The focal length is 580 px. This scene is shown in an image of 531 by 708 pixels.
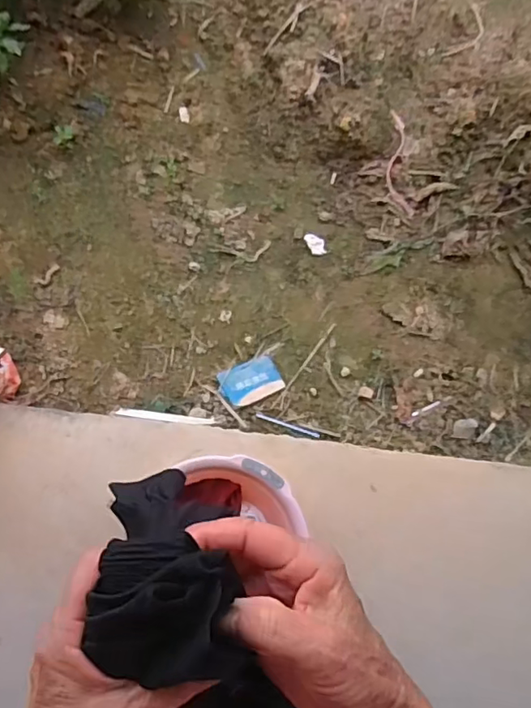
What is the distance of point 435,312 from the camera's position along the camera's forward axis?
1.380 m

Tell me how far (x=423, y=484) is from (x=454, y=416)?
19.6cm

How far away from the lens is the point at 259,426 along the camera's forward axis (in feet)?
4.012

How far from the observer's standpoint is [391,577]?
111.6cm

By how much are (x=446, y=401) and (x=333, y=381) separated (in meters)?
0.246

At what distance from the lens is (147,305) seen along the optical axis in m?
1.314

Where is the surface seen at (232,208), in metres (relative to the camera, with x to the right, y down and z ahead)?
(-0.082, -0.330, 1.424)

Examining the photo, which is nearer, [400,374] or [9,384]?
[9,384]

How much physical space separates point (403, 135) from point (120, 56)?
683 millimetres

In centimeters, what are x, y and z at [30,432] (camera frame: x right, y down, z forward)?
(-46.2, 15.5, 109.6)

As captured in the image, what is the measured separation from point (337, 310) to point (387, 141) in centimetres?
40.3

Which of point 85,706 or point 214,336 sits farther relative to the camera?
point 214,336

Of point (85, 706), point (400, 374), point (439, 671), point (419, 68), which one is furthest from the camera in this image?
point (419, 68)

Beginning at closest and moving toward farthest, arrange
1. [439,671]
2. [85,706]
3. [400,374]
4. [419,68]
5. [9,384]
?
[85,706]
[439,671]
[9,384]
[400,374]
[419,68]

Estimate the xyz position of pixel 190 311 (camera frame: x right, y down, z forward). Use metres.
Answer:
(-0.169, -0.090, 1.326)

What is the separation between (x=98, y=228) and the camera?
4.567 feet

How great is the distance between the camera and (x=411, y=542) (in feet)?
3.726

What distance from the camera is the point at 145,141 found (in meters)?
1.435

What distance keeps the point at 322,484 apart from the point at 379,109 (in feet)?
2.882

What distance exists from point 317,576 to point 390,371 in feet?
3.564

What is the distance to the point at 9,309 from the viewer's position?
128.8cm

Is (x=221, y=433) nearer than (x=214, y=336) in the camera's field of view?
Yes

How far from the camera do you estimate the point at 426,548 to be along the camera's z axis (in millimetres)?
1145
